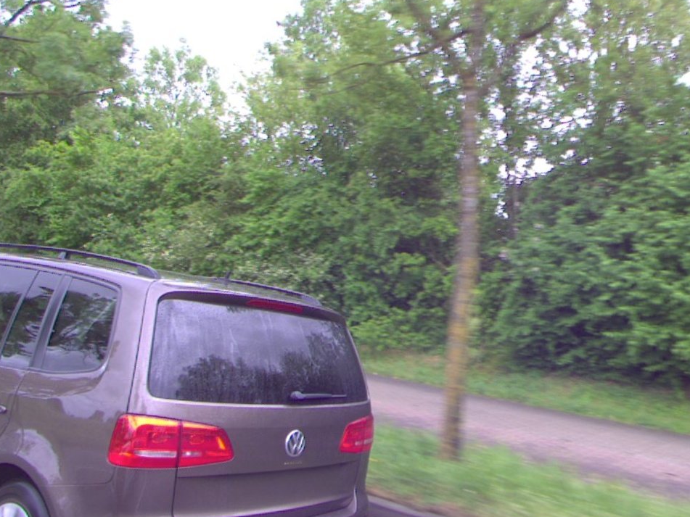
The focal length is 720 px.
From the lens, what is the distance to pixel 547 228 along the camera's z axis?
13.8 metres

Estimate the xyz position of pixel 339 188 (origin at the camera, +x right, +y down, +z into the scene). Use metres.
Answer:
(-0.07, -1.66, 18.39)

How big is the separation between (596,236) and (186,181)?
41.6 feet

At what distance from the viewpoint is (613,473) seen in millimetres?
7003

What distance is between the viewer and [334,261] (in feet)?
57.5

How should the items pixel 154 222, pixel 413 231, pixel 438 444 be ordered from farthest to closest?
1. pixel 154 222
2. pixel 413 231
3. pixel 438 444

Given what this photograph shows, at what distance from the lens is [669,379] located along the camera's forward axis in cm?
1189

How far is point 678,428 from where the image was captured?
1009 centimetres

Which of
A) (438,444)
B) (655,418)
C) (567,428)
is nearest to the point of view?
(438,444)

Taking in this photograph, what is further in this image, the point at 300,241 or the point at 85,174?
the point at 85,174

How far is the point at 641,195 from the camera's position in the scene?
41.1 ft

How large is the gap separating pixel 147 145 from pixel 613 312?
18.7m

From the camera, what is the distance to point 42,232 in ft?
82.4

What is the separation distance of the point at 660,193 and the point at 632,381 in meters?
3.31

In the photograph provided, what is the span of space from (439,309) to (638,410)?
5293 millimetres

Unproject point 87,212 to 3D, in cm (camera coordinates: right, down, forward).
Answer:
(-758, -125, 2387)

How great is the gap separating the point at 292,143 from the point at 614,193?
889 cm

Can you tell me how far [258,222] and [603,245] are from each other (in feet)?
29.7

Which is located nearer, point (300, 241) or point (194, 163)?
point (300, 241)

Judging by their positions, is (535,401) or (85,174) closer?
(535,401)

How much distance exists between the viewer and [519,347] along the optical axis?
45.1 ft

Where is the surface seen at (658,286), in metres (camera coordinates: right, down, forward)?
(5.12, 0.39, 11.10)

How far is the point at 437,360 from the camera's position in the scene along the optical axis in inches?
601
